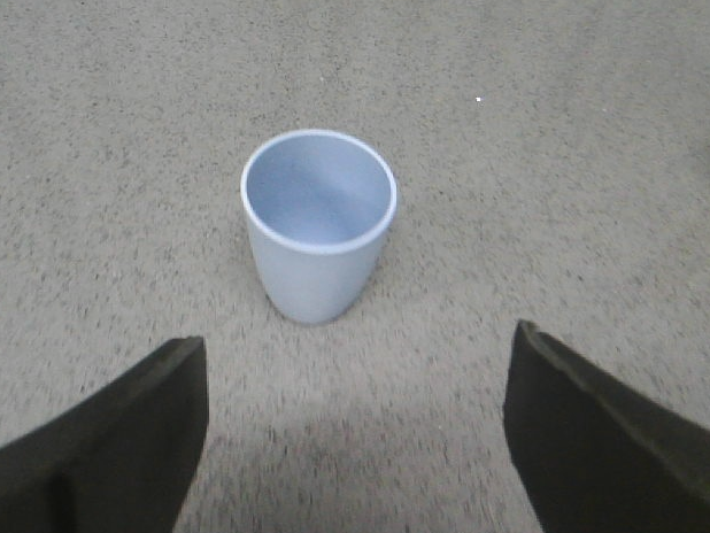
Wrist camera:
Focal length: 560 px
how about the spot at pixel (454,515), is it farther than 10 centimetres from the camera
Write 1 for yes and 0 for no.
1
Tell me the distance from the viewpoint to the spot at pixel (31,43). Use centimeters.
Around 46.1 centimetres.
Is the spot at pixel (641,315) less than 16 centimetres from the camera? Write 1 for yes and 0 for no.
0
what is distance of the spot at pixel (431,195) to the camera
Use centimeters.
Around 42.1 centimetres.
